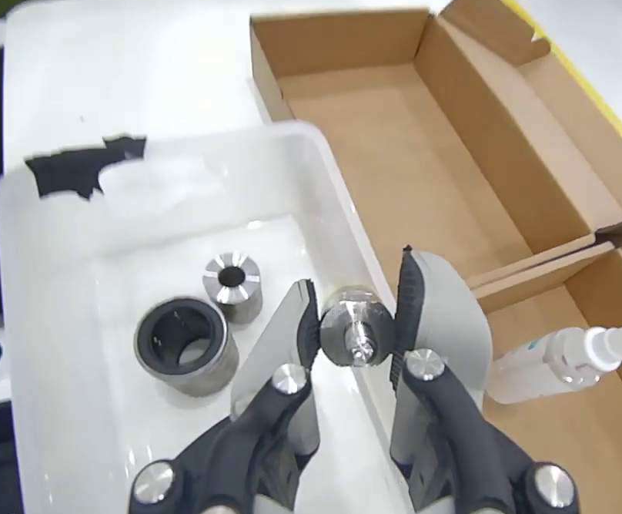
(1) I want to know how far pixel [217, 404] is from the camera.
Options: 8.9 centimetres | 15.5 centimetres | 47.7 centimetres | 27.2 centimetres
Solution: 27.2 centimetres
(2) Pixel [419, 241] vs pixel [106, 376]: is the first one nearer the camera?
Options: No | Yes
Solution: No
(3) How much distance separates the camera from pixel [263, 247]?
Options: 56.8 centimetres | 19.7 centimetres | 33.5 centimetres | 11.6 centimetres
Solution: 33.5 centimetres
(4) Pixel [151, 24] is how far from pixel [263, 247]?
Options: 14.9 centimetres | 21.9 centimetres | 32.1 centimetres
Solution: 32.1 centimetres
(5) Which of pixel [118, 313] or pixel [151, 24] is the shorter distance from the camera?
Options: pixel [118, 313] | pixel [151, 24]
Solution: pixel [118, 313]
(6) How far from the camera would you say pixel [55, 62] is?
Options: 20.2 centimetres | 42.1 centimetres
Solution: 42.1 centimetres
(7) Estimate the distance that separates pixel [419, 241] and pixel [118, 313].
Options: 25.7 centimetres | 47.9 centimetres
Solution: 25.7 centimetres
